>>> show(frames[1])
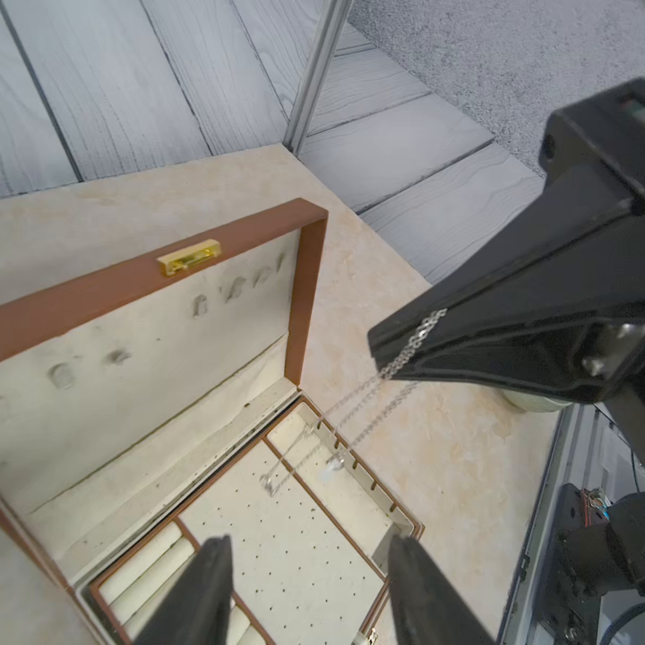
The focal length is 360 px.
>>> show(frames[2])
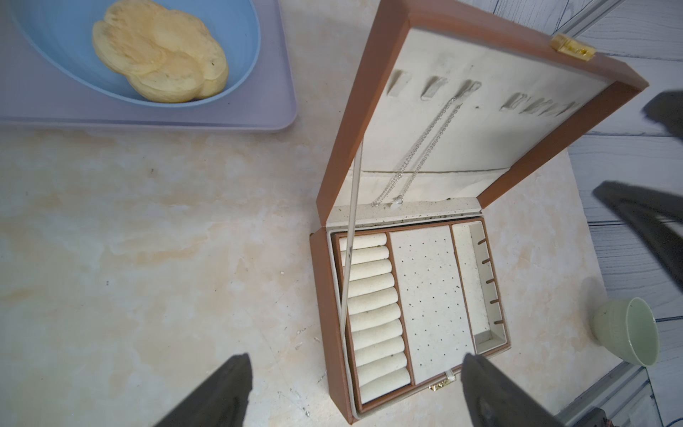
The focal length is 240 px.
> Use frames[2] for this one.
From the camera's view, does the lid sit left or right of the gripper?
right
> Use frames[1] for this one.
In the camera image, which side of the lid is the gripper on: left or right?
right
